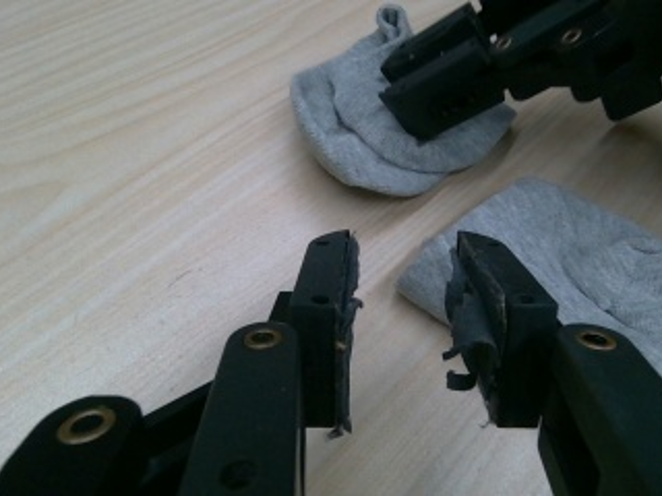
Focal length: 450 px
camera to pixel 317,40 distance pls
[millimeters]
224
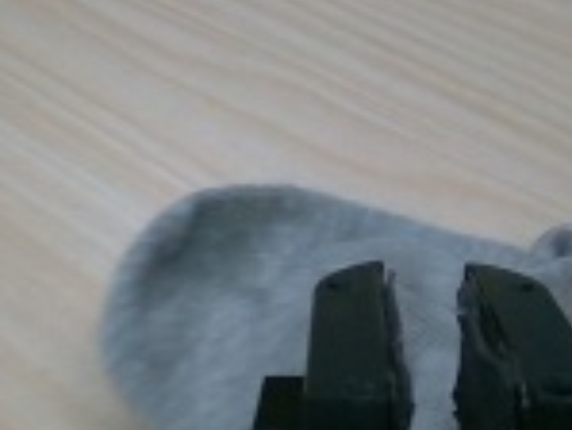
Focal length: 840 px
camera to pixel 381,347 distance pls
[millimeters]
80
